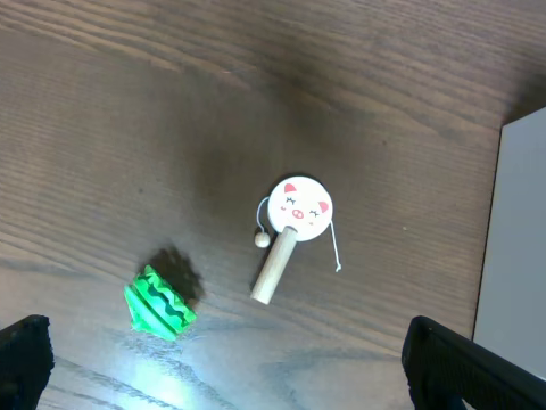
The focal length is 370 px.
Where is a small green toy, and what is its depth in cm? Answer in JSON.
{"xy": [160, 304], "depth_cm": 23.8}
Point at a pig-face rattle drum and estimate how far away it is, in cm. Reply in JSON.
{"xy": [294, 232], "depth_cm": 28.2}
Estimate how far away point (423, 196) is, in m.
0.299
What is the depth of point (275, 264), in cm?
27.5
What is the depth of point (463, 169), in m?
0.302
